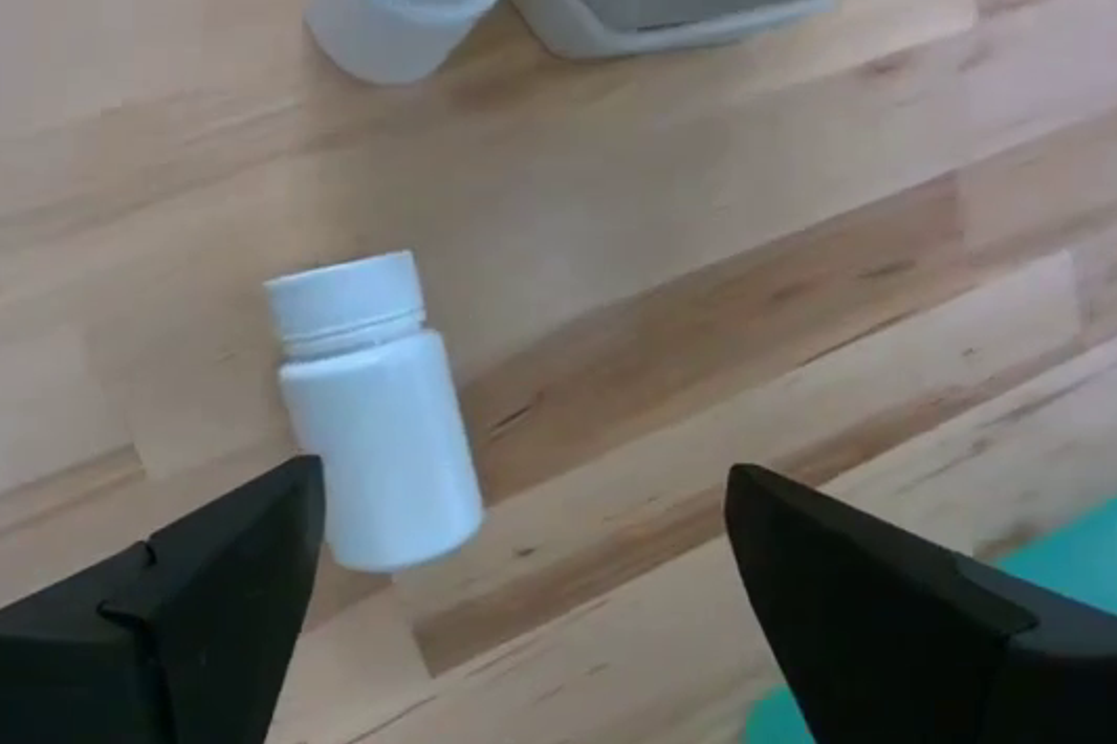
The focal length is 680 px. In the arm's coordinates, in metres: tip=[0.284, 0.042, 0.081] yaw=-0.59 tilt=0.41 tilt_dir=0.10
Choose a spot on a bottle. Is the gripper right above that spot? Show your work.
Bottle: at (365, 374)
Spot straight below the gripper: (448, 441)
Gap right in the image: about -0.019 m
Gap up in the image: about 0.017 m
Image right, in the arm's axes = (cos(yaw), sin(yaw)) = (cos(-0.59), sin(-0.59)) = (0.831, -0.556)
Image up, in the arm's axes = (-sin(yaw), cos(yaw)) = (0.556, 0.831)
Move = gap right * image right + gap up * image up = -0.019 * (0.831, -0.556) + 0.017 * (0.556, 0.831) = (-0.006, 0.025) m
New position = tip + move = (0.284, 0.042) + (-0.006, 0.025) = (0.278, 0.067) m
Distance to move = sqrt((-0.006)^2 + 0.025^2) = 0.026 m
Lined up (within 0.02 m)? 0.026 >= 0.02, so no
